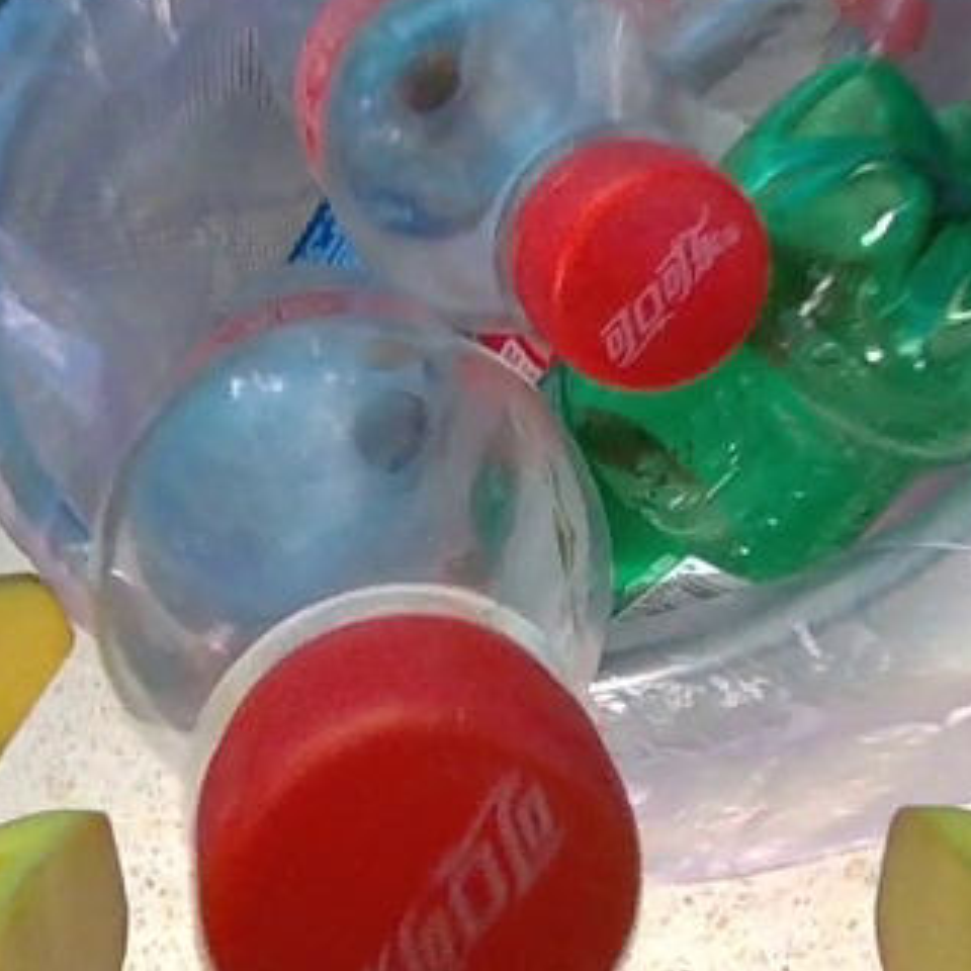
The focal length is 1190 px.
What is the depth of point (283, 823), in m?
0.072
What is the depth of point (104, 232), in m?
0.261
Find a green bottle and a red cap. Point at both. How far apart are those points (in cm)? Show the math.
Green bottle: pixel (939, 301), depth ≈ 16.4 cm
Red cap: pixel (420, 832), depth ≈ 7.3 cm
Gap in the image plane ≈ 8.0 cm
Depth gap = 16.4 - 7.3 = 9.1 cm
Distance = √(gap in the image plane² + depth gap²) = √(8.0² + 9.1²) = 12.1 cm
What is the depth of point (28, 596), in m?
0.224
